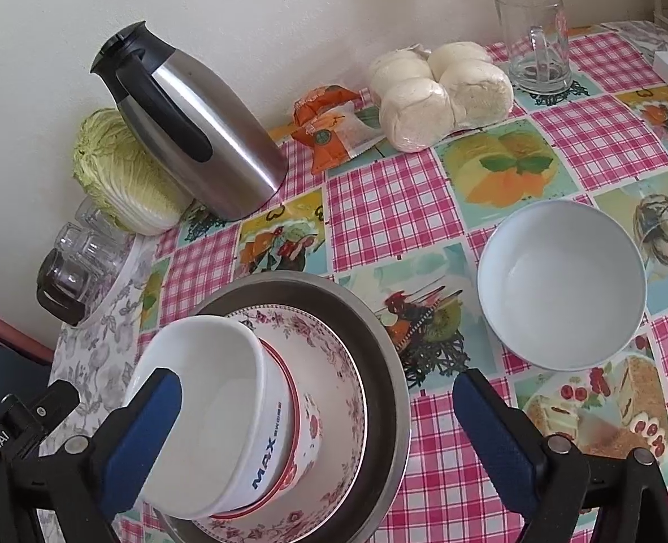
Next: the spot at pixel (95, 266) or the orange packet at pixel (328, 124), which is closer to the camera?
Pretty sure it's the orange packet at pixel (328, 124).

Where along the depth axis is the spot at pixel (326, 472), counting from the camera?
About 19.8 centimetres from the camera.

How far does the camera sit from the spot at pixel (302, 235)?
35.8 centimetres.

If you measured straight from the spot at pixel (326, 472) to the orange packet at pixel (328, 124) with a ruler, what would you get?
About 33.8 centimetres, straight-line.

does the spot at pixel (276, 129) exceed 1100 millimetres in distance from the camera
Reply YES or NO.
NO

